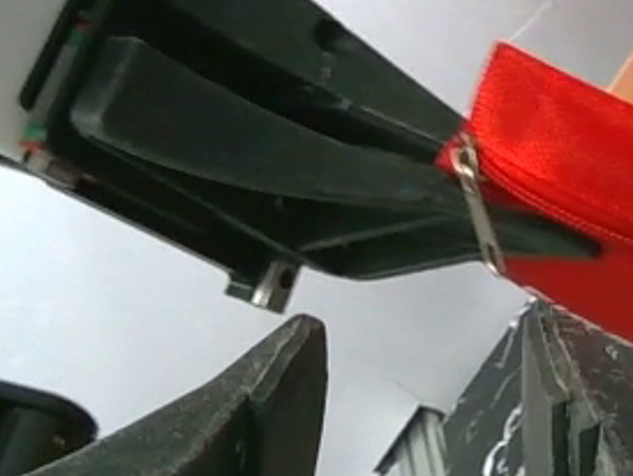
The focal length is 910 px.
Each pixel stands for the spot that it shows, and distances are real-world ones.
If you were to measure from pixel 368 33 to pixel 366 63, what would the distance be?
1.853 feet

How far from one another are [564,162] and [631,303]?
0.221ft

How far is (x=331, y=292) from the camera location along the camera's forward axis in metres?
0.869

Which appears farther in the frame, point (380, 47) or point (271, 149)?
point (380, 47)

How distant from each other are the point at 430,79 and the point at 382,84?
582 mm

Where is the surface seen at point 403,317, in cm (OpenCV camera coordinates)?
(8.6, 7.7, 88.3)

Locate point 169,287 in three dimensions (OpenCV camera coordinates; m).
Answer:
(-0.128, 0.044, 0.852)

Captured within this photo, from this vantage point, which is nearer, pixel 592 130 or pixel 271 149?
pixel 592 130

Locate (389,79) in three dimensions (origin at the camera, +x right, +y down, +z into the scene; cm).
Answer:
(1.8, -3.7, 21.5)

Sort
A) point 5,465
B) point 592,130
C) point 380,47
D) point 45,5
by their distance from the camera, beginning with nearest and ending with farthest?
point 592,130 → point 45,5 → point 5,465 → point 380,47

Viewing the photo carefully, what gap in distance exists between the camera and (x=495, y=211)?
20.6 cm

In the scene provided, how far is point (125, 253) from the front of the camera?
0.835 meters

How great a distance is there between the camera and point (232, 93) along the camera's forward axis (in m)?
0.205

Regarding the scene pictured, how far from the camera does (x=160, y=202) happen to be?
8.72 inches

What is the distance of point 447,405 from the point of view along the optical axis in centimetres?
93.3

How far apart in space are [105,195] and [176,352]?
679 millimetres

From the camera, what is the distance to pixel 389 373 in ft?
3.000

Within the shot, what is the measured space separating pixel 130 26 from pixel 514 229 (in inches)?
3.81

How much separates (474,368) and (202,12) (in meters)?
0.757

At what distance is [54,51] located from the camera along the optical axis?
20.4 centimetres

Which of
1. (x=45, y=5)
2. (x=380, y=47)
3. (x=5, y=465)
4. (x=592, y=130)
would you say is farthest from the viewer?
(x=380, y=47)

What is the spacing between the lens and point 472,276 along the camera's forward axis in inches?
33.87
